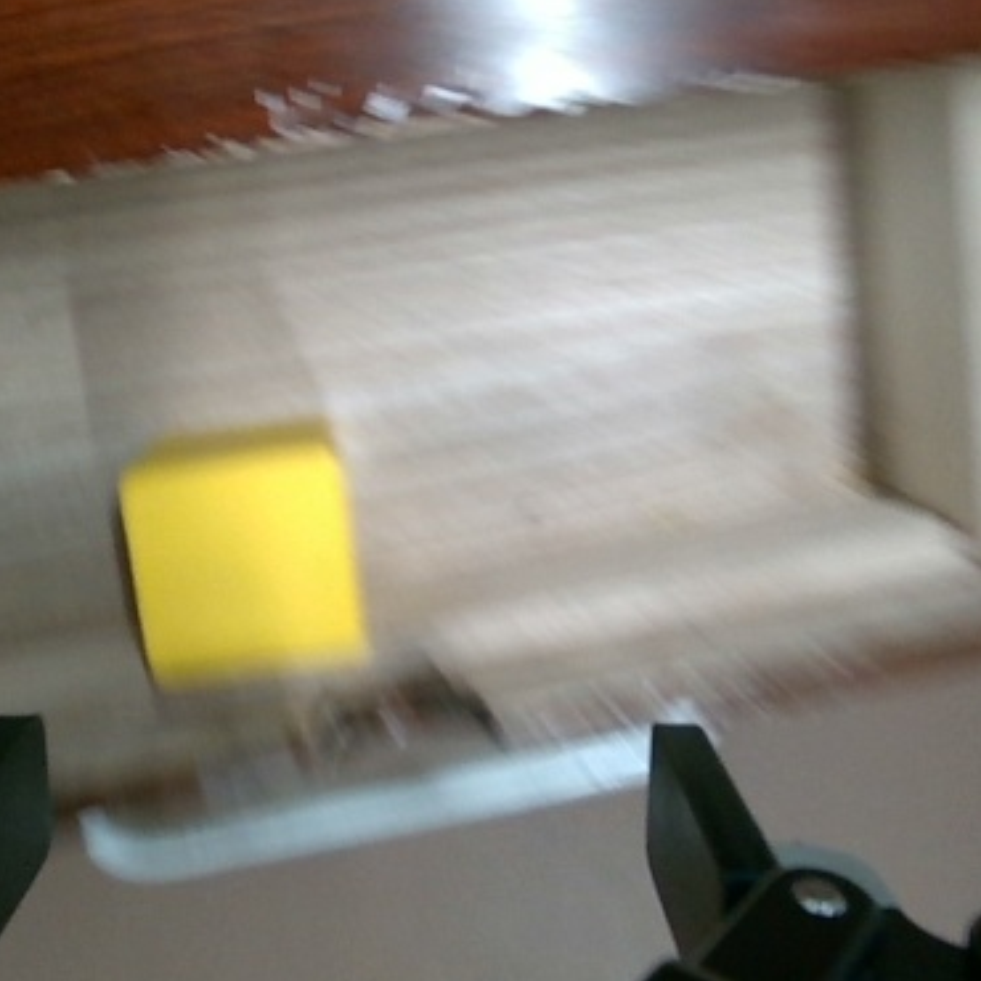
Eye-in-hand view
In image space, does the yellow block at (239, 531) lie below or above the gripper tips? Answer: The yellow block at (239, 531) appears above the gripper tips in the image.
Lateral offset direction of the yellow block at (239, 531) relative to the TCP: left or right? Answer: Left!
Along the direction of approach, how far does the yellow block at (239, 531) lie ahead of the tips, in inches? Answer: Looks like 3.1 inches.
